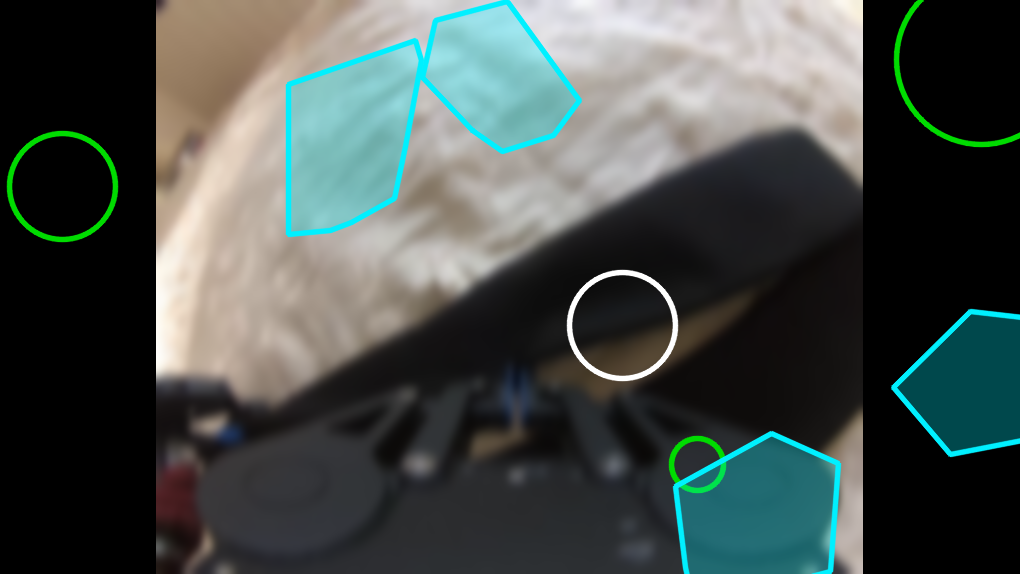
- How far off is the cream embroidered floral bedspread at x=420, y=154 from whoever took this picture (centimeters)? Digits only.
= 26
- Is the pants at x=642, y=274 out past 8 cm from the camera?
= yep
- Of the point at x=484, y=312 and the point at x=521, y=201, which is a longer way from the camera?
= point at x=521, y=201
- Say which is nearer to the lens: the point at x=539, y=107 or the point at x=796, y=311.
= point at x=796, y=311
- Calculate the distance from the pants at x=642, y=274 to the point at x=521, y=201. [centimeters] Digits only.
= 11
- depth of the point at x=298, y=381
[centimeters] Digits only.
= 25
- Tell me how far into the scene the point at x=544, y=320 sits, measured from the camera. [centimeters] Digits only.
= 15
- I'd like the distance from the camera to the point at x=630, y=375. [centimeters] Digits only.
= 17
